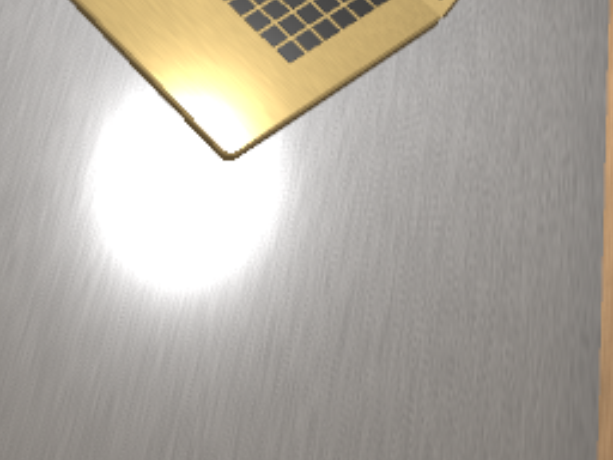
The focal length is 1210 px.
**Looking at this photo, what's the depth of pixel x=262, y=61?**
934 mm

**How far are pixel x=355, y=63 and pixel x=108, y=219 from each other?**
234 mm

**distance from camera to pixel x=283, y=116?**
912 mm

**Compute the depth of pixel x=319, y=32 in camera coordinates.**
956 mm

